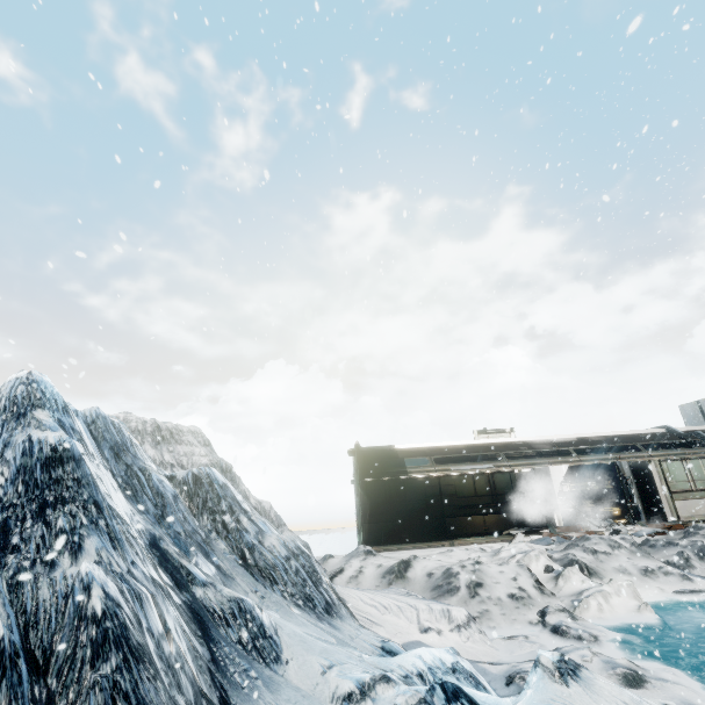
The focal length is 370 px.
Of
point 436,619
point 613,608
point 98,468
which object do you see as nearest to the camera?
point 98,468

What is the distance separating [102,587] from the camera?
11.1 feet

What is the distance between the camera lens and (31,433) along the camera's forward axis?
15.5 ft

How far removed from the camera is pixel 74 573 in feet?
11.6

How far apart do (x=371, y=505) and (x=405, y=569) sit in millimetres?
5042

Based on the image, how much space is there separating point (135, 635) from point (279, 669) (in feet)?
5.90

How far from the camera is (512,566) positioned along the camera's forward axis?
11101 mm

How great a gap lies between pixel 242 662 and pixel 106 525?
2114mm

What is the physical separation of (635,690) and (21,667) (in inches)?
312

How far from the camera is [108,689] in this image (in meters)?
2.76

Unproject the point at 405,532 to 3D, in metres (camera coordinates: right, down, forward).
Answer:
(2.36, 7.92, 16.17)

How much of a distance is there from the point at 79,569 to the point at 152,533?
1892mm

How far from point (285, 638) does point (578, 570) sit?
402 inches

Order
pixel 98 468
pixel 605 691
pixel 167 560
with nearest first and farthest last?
pixel 605 691
pixel 167 560
pixel 98 468

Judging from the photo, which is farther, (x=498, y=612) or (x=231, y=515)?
(x=498, y=612)

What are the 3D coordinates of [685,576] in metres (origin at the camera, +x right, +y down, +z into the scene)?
(9.88, 6.67, 10.76)

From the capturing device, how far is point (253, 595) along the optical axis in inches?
215

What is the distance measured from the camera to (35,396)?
18.5 feet

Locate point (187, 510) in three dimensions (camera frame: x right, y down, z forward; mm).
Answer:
(-2871, 2785, 6560)

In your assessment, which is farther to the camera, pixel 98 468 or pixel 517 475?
pixel 517 475

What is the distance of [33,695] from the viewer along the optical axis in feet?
9.04

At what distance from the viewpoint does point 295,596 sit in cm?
594

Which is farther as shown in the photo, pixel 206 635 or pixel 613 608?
pixel 613 608
